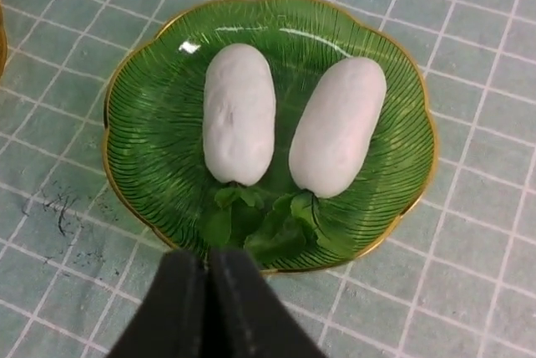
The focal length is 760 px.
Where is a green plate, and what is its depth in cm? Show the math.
Pixel: (300, 231)
Edges: (106, 133), (435, 133)
Size in the image = 435 - 106 = 329 px
Actual size: about 24.5 cm
Depth = focal length * actual size / size in the image = 760 * 24.5 / 329 = 56.6 cm
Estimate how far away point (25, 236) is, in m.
0.577
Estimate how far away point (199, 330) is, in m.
0.093
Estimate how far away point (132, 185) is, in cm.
57.3
